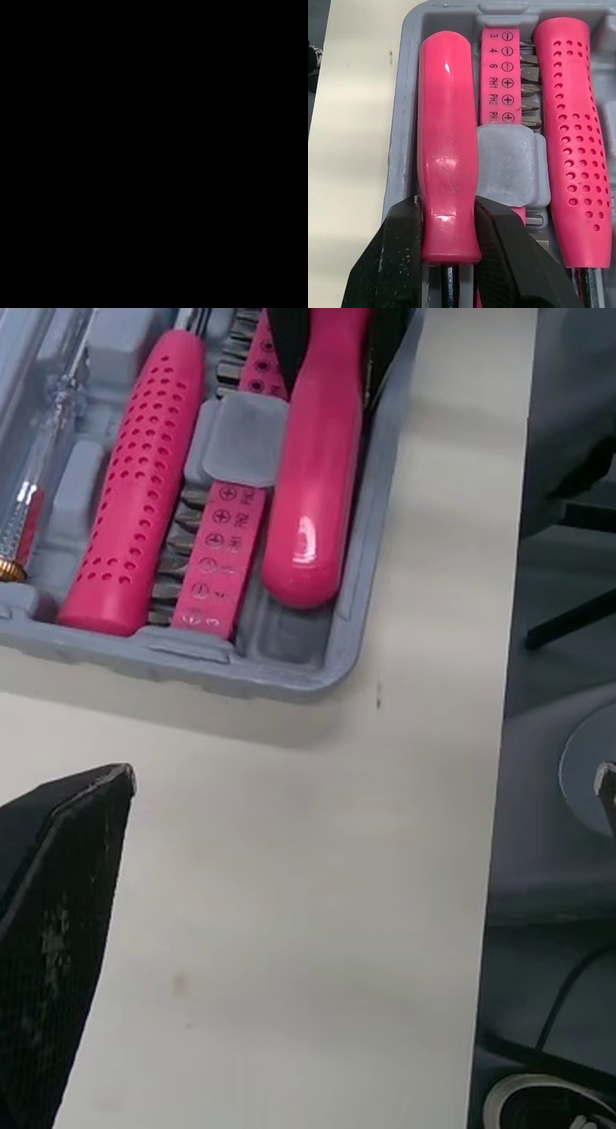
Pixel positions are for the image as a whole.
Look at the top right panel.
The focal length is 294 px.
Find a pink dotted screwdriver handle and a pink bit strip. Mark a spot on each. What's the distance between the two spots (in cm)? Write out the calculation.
Pink dotted screwdriver handle: at (572, 135), depth ≈ 10.7 cm
Pink bit strip: at (507, 74), depth ≈ 11.6 cm
Gap in the image plane ≈ 3.3 cm
Depth gap = 11.6 - 10.7 = 0.9 cm
Total distance = sqrt(gap in the image plane^2 + depth gap^2) = sqrt(3.3^2 + 0.9^2) = 3.4 cm
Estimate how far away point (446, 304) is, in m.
0.09
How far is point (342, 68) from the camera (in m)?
0.14
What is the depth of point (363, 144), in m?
0.13
